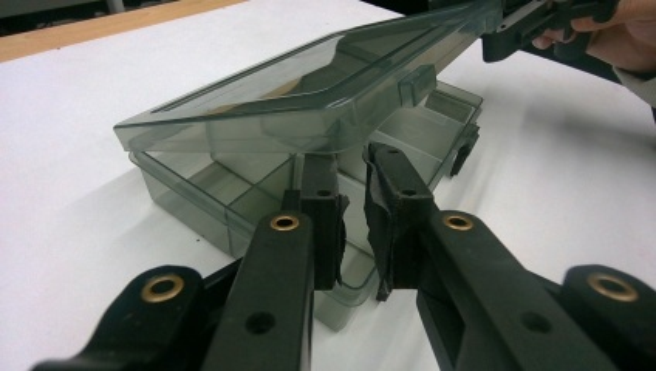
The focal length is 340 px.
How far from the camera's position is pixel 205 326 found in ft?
0.199

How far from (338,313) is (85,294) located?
111 millimetres

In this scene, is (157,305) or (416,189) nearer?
(157,305)

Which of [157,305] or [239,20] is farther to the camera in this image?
[239,20]

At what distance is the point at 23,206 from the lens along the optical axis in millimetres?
175

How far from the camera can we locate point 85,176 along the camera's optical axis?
195 millimetres

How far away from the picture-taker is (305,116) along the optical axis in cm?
9.9

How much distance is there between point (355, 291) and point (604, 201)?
0.235 meters

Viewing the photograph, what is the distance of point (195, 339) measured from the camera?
0.186 feet

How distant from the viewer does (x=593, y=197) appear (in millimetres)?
250

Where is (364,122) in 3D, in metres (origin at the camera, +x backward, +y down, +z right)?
(-0.102, -0.019, 0.011)

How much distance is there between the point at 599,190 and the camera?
256mm

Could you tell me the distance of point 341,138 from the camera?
0.099 metres

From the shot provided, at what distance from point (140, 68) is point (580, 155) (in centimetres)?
39.3

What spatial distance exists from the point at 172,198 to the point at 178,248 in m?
0.025

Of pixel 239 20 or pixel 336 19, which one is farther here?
pixel 336 19

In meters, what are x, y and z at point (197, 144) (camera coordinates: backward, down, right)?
(-0.132, -0.016, -0.052)
